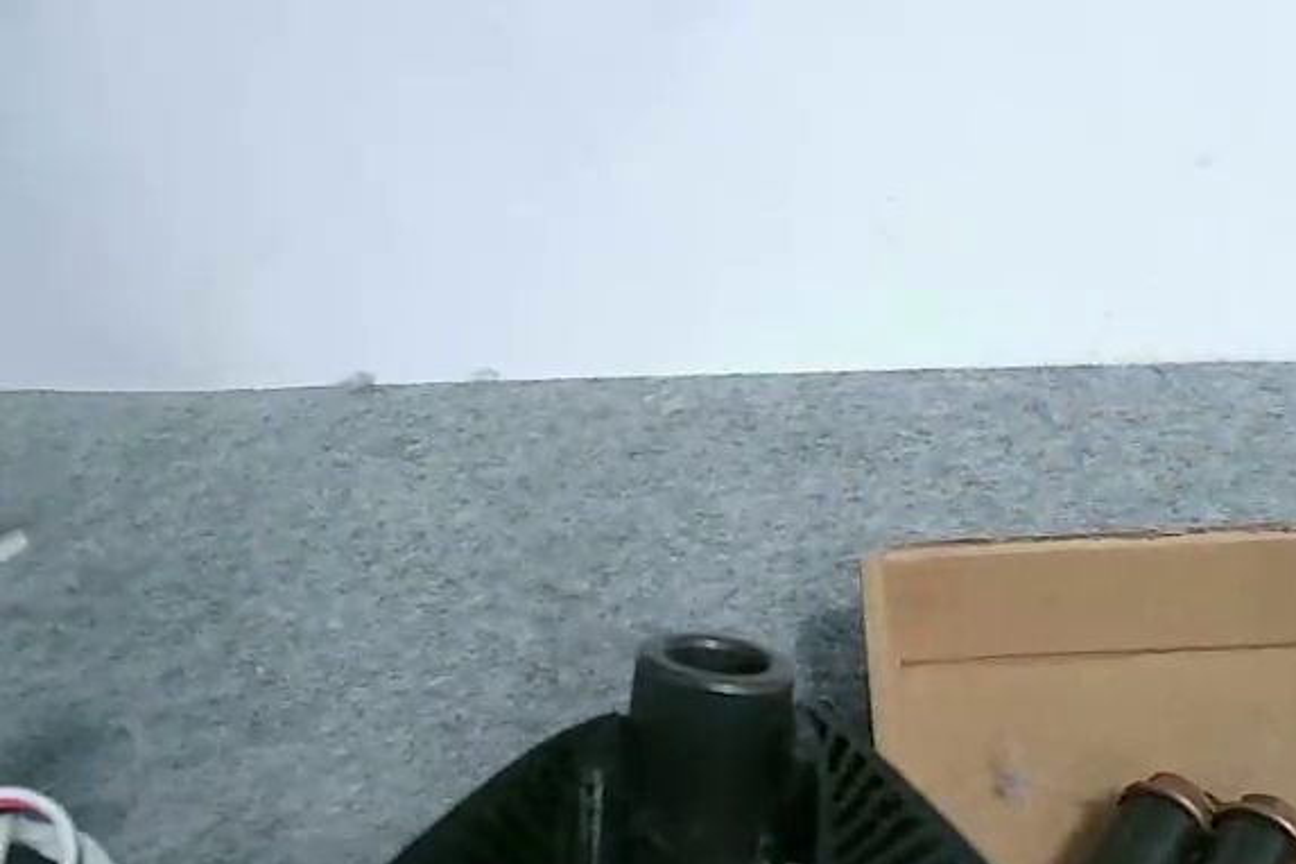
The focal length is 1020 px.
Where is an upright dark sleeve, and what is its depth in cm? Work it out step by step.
Position in the image: (697, 795)
Edge pixels: (605, 775), (776, 827)
Span in the image = sqrt((776 - 605)^2 + (827 - 775)^2) = 179 px
Real span: about 2.1 cm
Depth = focal length * real span / span in the image = 1020 * 2.1 / 179 = 12.0 cm
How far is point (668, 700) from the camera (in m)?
0.115
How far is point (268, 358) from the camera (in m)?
0.481
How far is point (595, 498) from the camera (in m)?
0.385
